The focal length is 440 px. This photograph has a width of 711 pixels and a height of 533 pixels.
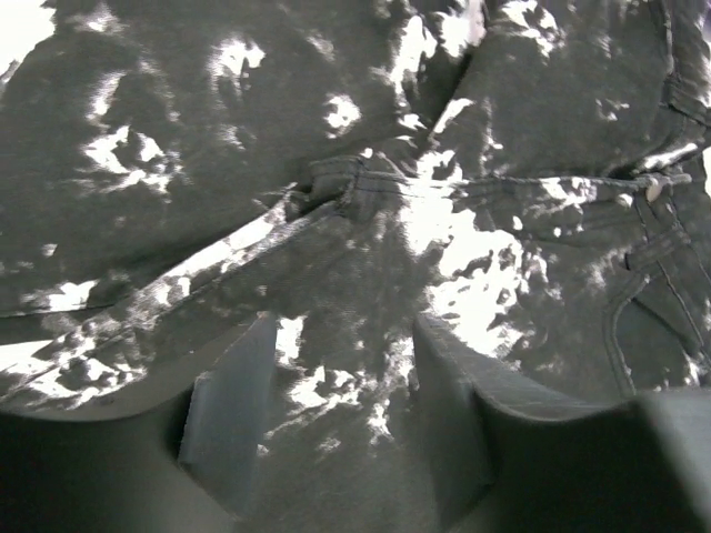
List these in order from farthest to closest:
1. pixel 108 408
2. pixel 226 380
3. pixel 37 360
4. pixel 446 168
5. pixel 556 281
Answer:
pixel 556 281
pixel 446 168
pixel 37 360
pixel 226 380
pixel 108 408

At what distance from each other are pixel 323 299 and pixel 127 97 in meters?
0.13

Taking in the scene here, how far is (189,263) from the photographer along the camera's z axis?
0.20 m

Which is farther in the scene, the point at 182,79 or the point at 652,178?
the point at 652,178

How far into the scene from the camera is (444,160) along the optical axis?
22.8cm

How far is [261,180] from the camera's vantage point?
0.22 meters

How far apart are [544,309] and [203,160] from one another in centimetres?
21.6

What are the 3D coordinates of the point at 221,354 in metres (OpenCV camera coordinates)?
(-0.032, 0.019, 0.102)

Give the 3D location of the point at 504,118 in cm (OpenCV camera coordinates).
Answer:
(8.1, -8.5, 23.9)

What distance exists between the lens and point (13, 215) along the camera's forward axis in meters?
0.19

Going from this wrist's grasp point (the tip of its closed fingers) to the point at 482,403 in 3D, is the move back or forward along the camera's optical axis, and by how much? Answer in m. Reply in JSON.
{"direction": "back", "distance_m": 0.078}

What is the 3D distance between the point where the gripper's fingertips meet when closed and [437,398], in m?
0.05

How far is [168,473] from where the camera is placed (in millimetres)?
69

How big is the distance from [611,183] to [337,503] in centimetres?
25.5

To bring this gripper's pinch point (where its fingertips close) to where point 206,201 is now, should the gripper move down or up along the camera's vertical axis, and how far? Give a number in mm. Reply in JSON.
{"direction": "up", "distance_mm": 51}

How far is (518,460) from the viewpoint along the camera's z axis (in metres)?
0.06

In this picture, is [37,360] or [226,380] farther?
[37,360]

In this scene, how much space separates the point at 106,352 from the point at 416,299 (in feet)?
0.49

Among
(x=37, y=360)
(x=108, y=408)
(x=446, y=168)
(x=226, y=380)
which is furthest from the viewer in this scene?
(x=446, y=168)

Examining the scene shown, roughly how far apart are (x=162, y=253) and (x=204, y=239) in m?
0.02

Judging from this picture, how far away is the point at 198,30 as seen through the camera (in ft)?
0.73

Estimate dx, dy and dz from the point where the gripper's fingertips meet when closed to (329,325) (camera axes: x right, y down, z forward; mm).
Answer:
(-8, 9, 60)

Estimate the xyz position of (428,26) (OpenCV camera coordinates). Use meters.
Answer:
(0.044, -0.157, 0.274)

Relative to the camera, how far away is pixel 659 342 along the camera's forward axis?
292 millimetres

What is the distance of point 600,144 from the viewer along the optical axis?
0.27m

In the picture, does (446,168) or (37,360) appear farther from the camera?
(446,168)

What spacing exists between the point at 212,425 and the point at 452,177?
18.2 cm
